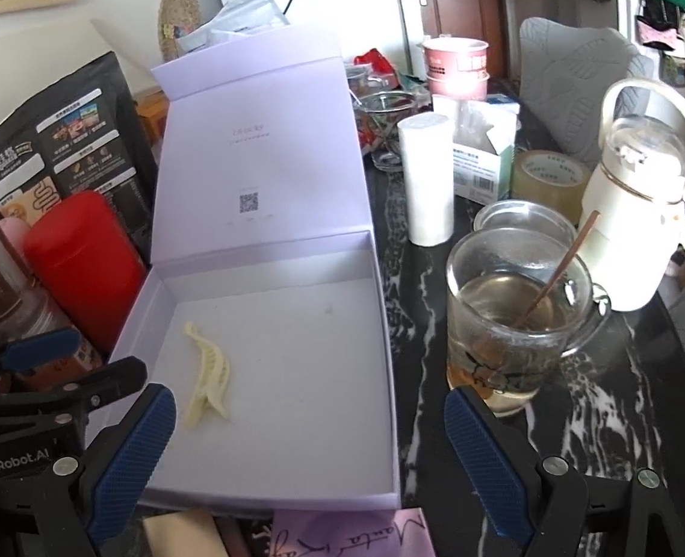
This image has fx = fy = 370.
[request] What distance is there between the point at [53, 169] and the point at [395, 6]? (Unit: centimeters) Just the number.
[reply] 85.2
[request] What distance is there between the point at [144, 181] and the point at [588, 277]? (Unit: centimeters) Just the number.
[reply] 42.7
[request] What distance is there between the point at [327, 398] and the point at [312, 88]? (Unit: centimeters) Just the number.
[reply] 31.4
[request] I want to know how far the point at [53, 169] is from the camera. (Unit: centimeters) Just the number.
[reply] 30.3
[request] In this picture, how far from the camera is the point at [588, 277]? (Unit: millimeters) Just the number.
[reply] 176
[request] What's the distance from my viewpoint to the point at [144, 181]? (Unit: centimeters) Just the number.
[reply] 37.0
